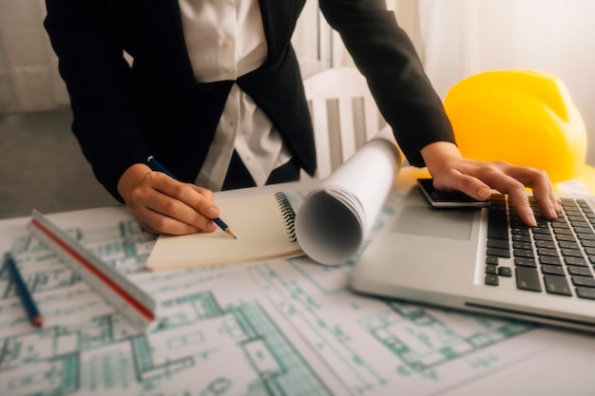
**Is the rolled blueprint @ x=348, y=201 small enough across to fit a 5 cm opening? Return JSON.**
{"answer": false}

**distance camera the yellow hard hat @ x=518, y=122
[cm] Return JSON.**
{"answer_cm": 99.5}

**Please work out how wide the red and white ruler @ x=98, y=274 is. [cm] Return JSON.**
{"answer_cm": 3.0}

